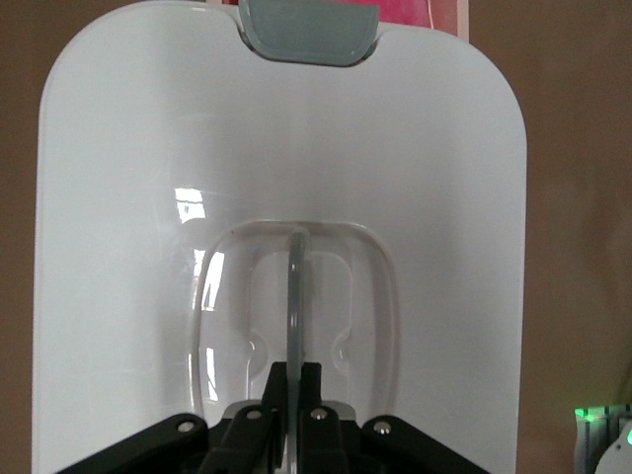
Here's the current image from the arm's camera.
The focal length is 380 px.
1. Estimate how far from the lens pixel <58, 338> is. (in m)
0.164m
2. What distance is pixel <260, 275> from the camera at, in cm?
18.8cm
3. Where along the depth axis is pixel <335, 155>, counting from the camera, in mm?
186mm
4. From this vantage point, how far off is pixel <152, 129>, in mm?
175mm
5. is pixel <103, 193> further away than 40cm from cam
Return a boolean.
false
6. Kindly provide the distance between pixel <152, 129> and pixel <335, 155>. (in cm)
8.6cm
